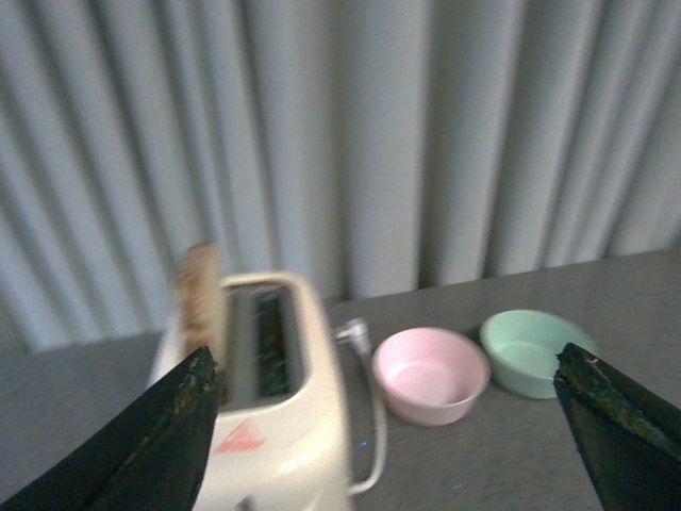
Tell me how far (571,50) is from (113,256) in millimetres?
608

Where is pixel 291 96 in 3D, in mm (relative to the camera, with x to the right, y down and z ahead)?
(-54, -182, 465)

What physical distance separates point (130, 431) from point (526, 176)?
61.8 centimetres

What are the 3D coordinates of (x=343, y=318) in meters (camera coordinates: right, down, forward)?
(0.004, 0.082, 0.610)

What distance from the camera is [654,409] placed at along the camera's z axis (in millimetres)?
75

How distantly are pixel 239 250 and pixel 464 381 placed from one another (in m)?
0.316

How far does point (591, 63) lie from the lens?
0.540 m

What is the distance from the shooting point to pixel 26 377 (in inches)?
20.12

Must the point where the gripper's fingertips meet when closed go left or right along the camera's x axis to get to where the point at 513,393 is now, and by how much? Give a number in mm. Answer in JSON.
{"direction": "right", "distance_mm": 187}

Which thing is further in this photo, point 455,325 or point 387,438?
point 455,325

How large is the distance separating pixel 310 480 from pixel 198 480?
0.142 meters

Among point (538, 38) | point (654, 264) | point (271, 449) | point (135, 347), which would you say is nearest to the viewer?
point (271, 449)

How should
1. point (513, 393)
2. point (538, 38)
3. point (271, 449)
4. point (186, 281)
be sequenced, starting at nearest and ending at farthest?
1. point (271, 449)
2. point (186, 281)
3. point (513, 393)
4. point (538, 38)

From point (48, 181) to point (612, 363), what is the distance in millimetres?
688

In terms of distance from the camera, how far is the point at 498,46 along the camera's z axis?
1.594 feet

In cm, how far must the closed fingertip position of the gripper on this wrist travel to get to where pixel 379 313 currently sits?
52.5

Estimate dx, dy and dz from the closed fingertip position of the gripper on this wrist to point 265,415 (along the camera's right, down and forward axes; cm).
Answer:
(-5.4, 7.1, 15.3)

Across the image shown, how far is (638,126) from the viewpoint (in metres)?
0.594

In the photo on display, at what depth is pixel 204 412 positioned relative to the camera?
3.67 inches

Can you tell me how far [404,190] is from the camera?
0.554 m

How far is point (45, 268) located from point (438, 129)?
0.520 m

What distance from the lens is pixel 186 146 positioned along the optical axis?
0.477 meters

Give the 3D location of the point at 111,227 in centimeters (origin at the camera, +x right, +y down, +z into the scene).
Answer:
(-27.1, -4.1, 50.0)

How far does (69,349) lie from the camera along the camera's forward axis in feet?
1.822

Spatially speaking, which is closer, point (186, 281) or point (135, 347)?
point (186, 281)

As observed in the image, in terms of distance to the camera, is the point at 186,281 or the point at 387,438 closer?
the point at 186,281

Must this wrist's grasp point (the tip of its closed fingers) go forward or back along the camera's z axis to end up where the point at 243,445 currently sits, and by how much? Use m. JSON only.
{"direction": "forward", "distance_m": 0.133}
